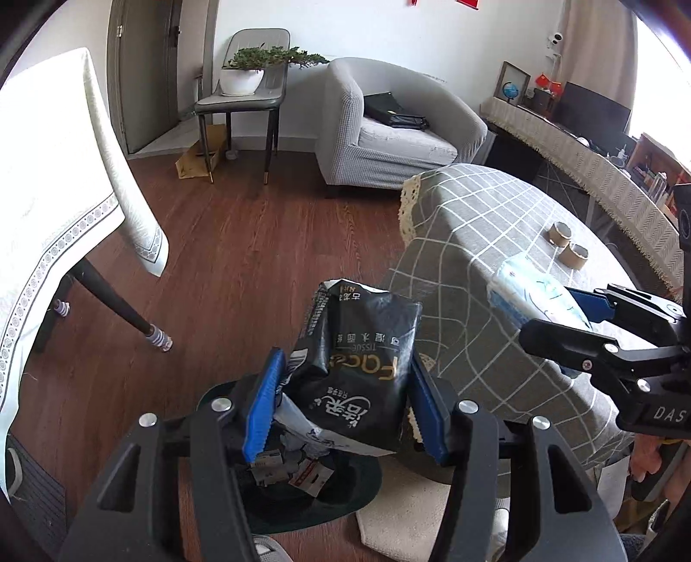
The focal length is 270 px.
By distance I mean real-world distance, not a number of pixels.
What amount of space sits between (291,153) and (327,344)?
1658mm

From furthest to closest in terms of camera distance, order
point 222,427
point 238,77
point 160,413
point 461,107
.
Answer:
point 461,107 → point 238,77 → point 160,413 → point 222,427

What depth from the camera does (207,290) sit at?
0.76 meters

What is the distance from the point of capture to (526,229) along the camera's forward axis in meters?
0.27

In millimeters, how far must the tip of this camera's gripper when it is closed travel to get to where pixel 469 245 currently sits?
155

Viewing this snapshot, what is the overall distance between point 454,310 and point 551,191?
5.763ft

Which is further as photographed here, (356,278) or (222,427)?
(356,278)

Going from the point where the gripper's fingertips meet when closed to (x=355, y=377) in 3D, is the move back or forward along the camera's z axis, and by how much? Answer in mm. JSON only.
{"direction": "back", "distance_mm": 33}

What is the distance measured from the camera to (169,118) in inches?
67.67

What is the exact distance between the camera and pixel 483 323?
193 mm

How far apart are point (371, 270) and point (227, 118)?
1.24 m

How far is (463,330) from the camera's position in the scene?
0.23 meters

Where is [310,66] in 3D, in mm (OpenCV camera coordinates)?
(-182, -1211, 1086)

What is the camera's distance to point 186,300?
2.353 feet

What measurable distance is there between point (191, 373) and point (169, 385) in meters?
0.07

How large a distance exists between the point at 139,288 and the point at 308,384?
91.0 centimetres

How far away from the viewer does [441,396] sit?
83 mm

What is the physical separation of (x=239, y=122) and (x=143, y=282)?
1179 mm

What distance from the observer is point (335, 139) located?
921mm

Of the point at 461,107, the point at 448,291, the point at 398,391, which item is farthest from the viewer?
the point at 461,107

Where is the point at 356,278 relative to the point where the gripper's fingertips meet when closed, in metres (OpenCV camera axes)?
(0.046, -0.061, 0.755)

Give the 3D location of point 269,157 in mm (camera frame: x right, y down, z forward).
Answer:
(-353, -614, 1127)

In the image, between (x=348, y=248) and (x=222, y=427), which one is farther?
(x=348, y=248)

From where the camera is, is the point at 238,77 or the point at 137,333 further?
the point at 238,77

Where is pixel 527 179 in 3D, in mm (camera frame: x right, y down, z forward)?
(1261, -732, 1393)

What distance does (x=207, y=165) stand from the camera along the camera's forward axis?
111.2 cm

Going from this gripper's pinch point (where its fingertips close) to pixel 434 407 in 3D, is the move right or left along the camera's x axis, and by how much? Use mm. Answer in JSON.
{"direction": "right", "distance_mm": 31}
